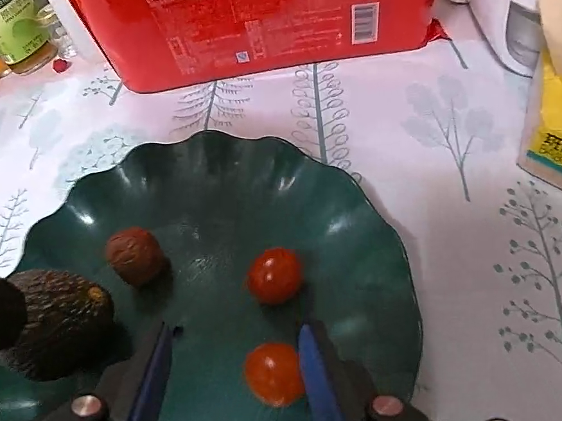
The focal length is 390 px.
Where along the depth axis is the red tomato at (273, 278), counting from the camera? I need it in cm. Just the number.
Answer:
18.5
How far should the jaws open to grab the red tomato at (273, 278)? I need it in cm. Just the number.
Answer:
2.7
